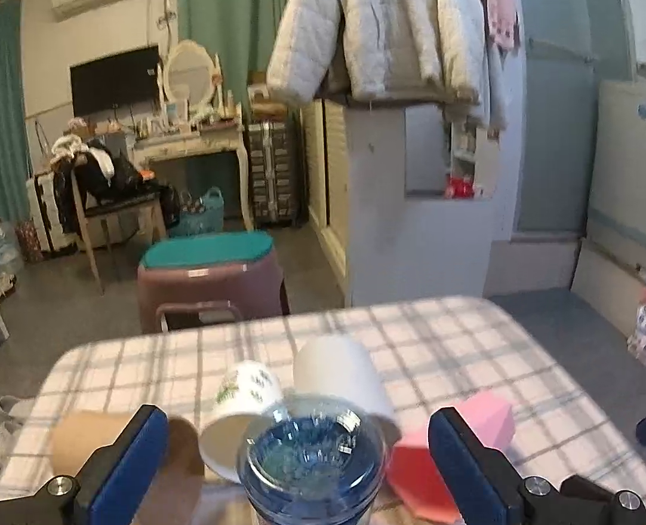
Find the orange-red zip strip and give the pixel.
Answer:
not in view
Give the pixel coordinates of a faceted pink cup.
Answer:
column 424, row 481
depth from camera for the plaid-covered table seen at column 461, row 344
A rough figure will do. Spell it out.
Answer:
thirty-nine centimetres
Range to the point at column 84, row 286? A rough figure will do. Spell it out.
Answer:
one hundred seventy-eight centimetres
